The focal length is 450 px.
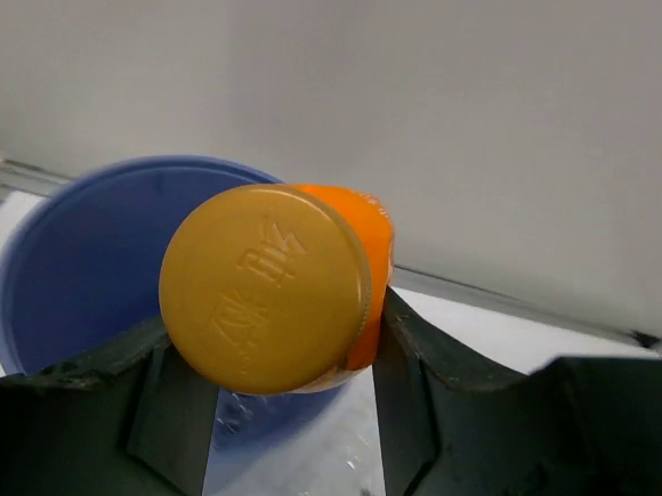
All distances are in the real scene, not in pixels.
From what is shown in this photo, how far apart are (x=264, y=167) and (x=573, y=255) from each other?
1.624 ft

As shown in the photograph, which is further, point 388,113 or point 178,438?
point 388,113

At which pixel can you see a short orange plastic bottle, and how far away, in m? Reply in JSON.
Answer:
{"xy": [277, 278], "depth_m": 0.090}

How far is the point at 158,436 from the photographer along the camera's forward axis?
8.0 cm

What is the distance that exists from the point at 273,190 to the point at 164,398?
4.5 centimetres

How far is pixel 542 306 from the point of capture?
805mm

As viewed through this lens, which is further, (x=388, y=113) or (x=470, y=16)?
(x=388, y=113)

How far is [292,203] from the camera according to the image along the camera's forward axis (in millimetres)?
92

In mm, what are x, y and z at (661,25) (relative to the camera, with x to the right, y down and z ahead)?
(329, -222, 450)

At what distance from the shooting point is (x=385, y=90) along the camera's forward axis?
20.59 inches

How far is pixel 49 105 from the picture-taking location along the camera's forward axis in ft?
1.884

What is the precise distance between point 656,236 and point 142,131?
74.7 cm

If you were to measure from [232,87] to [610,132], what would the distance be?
457 millimetres

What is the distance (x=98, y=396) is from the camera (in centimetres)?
6.0

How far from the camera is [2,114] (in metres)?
0.591

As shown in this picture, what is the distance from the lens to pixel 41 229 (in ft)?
0.980

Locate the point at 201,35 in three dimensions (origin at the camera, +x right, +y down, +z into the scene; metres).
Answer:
(-0.145, -0.237, 0.490)

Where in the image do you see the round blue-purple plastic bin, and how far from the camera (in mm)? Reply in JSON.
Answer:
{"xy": [72, 251], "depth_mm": 335}

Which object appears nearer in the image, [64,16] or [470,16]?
[470,16]
